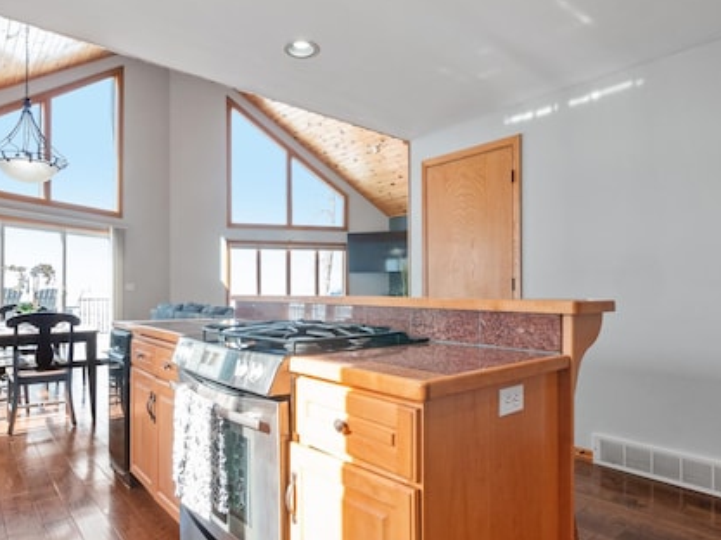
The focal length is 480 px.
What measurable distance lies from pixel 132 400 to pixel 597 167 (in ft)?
9.89

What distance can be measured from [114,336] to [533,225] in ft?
8.90

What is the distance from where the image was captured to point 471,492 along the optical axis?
1045mm

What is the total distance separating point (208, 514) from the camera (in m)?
1.53

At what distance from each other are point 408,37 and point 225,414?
2113 millimetres

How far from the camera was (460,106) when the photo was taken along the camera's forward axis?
3484 millimetres

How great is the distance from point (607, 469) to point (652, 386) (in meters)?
0.57

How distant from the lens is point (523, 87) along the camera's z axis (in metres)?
3.15

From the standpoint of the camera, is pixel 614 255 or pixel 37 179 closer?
pixel 614 255

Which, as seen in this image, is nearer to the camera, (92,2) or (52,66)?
(92,2)

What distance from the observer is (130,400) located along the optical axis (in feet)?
8.01

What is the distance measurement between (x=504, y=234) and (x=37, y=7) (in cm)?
296

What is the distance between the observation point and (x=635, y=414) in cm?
279

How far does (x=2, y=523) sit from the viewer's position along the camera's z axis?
2111mm

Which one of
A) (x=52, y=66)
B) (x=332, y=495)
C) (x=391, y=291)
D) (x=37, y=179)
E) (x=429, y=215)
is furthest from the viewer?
(x=391, y=291)

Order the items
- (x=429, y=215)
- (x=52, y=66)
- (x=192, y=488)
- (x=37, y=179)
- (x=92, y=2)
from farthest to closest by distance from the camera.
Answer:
(x=52, y=66)
(x=37, y=179)
(x=429, y=215)
(x=92, y=2)
(x=192, y=488)

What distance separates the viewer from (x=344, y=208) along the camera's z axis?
968cm

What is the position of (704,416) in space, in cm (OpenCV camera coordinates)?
(182, 78, 254)

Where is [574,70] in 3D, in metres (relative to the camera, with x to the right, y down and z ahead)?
(1.27, -1.18, 2.92)

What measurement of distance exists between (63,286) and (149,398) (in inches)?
222

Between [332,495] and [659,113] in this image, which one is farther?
[659,113]

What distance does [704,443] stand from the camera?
253cm

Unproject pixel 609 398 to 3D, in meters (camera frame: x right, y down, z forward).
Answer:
(1.51, 0.79, 2.90)
